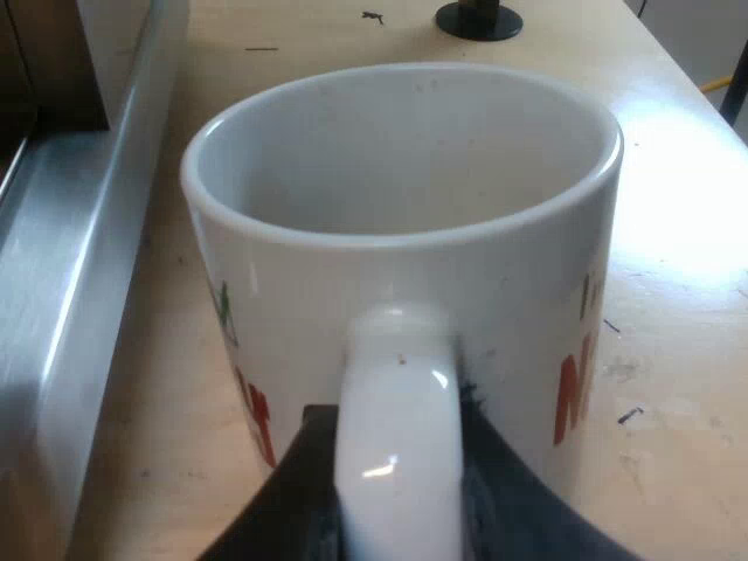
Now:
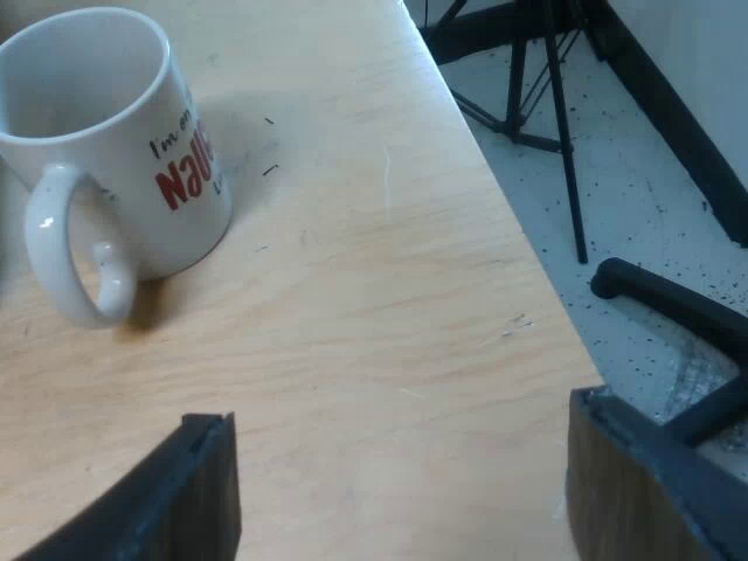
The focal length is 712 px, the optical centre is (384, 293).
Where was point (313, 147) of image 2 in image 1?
[700, 390]
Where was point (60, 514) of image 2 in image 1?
out of view
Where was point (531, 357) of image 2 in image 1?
out of view
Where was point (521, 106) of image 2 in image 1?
hidden
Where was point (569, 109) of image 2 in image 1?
hidden
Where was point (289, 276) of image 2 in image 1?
out of view
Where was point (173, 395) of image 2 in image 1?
out of view
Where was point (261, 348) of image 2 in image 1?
out of view
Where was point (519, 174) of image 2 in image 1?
hidden
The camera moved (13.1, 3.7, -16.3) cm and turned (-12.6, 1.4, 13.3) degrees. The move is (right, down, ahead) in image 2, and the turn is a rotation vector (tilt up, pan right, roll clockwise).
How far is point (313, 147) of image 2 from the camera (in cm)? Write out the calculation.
Match in image 1: (700, 390)
Lens distortion: small
Without the rotation = (700, 390) rotated by (12.6, -1.4, -13.3) degrees = (677, 161)
Disparity in x = 677 − 313 = 364 px
Pixels from centre = 677 − 384 = 293 px
Depth = (focal length × move right − pixels from centre × move ahead) / disparity = (712 × 13.1 − 293 × (-16.3)) / 364 = (9327.2 − (-4775.9)) / 364 = 14103.1 / 364 = 38.7 cm
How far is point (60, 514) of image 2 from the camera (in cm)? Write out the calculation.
Match in image 1: out of view, so can't triangulate
Estimated depth ≈ 28.6 cm
